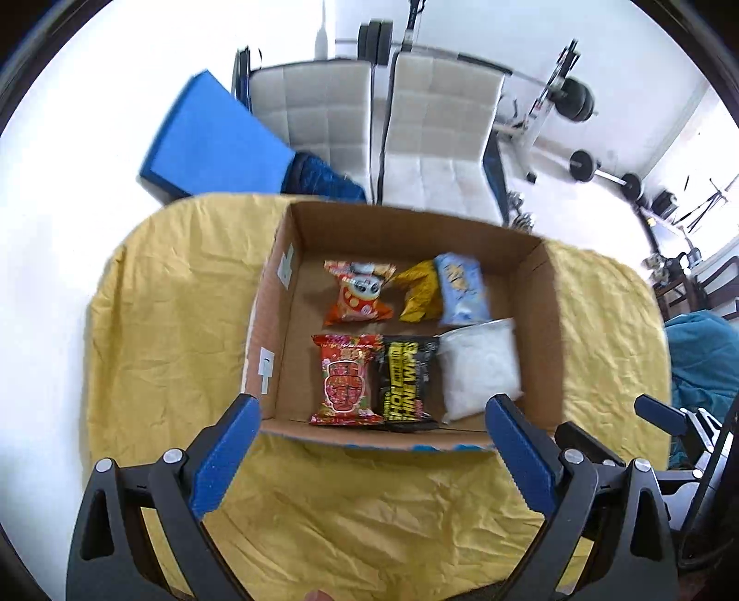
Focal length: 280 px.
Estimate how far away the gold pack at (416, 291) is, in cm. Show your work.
Physical size ≈ 7.1 cm
Edges: (411, 267), (423, 321)
Apparent size = √((423 − 411)² + (321 − 267)²) = 55 px
Distance = focal length × physical size ÷ apparent size = 280 × 7.1 ÷ 55 = 36.1 cm
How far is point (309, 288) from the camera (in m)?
0.39
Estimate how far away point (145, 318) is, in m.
0.34
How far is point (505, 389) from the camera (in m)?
0.30
